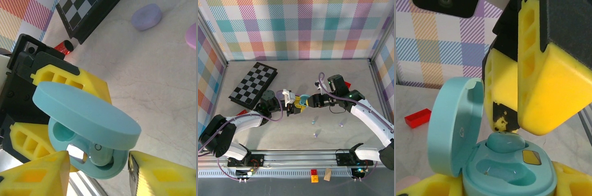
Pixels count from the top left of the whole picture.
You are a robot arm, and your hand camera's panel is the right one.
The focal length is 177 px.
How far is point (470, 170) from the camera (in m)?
0.07
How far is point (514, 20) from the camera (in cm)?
12.5
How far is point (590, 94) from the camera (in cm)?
7.3
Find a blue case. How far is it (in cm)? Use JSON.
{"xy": [511, 179], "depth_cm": 7.2}
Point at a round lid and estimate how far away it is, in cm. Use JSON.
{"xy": [450, 125], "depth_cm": 5.5}
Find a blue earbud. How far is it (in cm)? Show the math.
Pixel: (505, 142)
Edge pixels: (486, 142), (524, 142)
Size in pixels = 524 − 486 = 38 px
Actual size ≈ 2.0 cm
Distance from the camera = focal length × actual size ÷ size in pixels = 177 × 2.0 ÷ 38 = 9.3 cm
